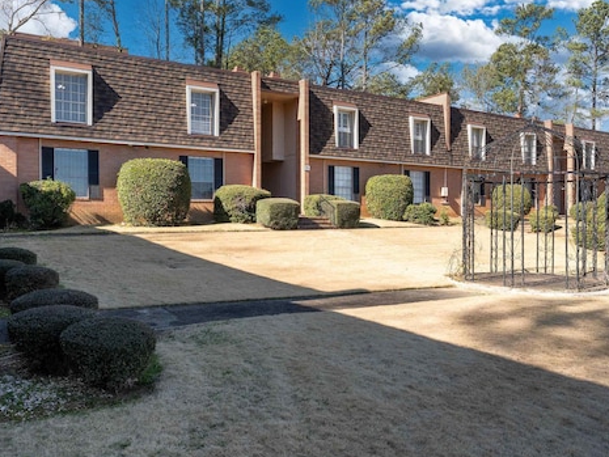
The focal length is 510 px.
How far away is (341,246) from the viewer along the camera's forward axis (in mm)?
15839

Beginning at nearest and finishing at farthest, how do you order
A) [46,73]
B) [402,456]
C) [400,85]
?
[402,456]
[46,73]
[400,85]

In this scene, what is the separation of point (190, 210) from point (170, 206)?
2.63 meters

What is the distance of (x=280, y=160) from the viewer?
24756mm

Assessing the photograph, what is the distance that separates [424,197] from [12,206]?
1810 cm

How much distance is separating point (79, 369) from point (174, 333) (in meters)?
1.82

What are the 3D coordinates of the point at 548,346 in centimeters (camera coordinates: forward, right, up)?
(570, 278, -135)

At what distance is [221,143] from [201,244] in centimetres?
702

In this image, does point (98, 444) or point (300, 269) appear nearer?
point (98, 444)

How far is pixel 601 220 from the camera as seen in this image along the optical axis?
15.4 meters

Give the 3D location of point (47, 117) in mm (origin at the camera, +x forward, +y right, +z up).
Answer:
(17806, -8662, 3769)

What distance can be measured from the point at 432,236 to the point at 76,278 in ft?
42.6

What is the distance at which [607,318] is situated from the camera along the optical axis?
281 inches

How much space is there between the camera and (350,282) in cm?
1064

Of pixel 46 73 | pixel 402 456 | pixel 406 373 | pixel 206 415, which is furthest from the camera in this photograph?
pixel 46 73

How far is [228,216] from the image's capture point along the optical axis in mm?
19674

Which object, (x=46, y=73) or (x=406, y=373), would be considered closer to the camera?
(x=406, y=373)

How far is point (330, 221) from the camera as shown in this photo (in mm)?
20393

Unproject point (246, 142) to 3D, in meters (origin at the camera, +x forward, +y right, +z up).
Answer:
(21.45, -2.38, 3.60)

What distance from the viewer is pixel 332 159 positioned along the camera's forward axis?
23.4 meters

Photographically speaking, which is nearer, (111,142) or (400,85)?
(111,142)

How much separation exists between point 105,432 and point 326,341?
9.18ft

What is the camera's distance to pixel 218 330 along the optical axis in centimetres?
622
